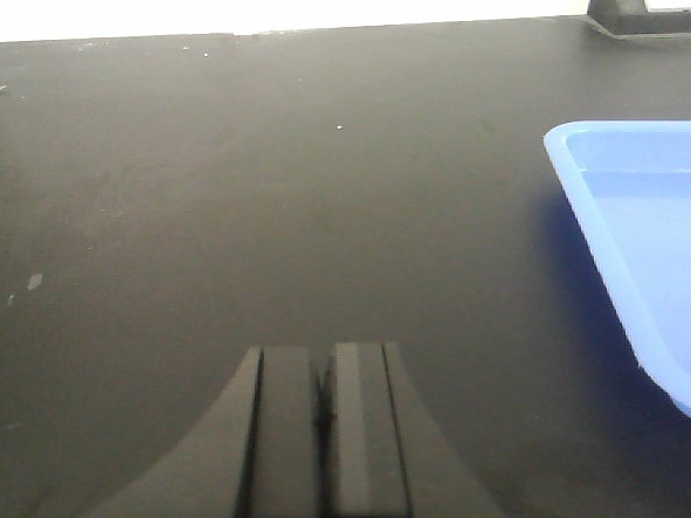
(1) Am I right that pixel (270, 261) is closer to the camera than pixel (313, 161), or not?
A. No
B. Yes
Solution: B. Yes
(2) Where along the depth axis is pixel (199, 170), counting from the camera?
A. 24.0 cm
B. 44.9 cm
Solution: B. 44.9 cm
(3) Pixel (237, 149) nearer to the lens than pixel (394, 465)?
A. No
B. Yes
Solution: A. No
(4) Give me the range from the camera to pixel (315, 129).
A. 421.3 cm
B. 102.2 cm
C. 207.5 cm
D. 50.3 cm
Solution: D. 50.3 cm
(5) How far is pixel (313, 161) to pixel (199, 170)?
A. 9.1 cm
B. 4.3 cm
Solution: A. 9.1 cm
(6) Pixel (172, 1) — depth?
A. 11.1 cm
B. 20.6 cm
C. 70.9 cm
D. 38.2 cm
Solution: C. 70.9 cm
